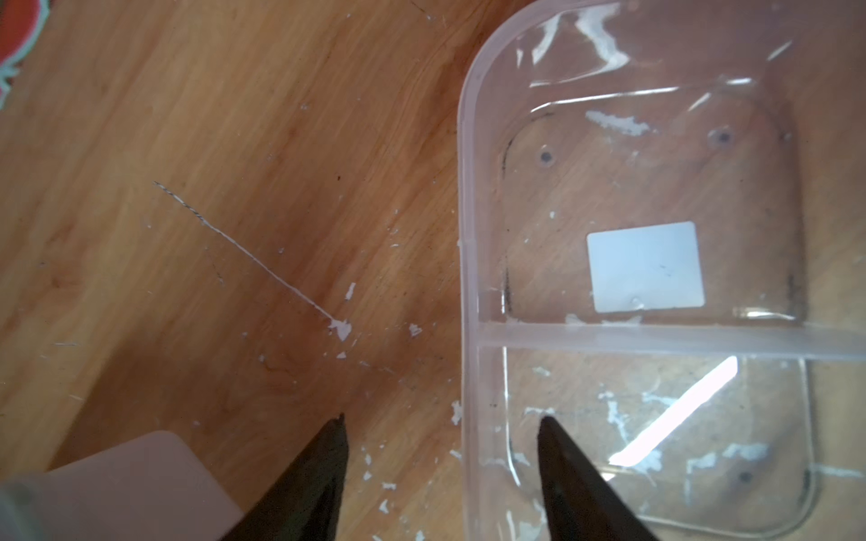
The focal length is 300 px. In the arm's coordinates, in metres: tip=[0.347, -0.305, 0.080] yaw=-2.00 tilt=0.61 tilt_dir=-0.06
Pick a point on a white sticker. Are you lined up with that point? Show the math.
White sticker: pixel (645, 262)
Where the gripper would land if it went straight down: (467, 379)
Offset right in the picture ≈ 0.082 m
Offset up in the picture ≈ 0.054 m
Picture right, in the arm's axes = (cos(yaw), sin(yaw)) = (cos(-2.00), sin(-2.00)) = (-0.416, -0.909)
Picture up, in the arm's axes = (-sin(yaw), cos(yaw)) = (0.909, -0.416)
Move = offset right × picture right + offset up × picture up = 0.082 × (-0.416, -0.909) + 0.054 × (0.909, -0.416) = (0.015, -0.097) m
Target = tip + move = (0.347, -0.305) + (0.015, -0.097) = (0.362, -0.402) m
Distance to move = √(0.015² + (-0.097)²) = 0.098 m
Lined up (within 0.02 m)? 0.098 ≥ 0.02, so no
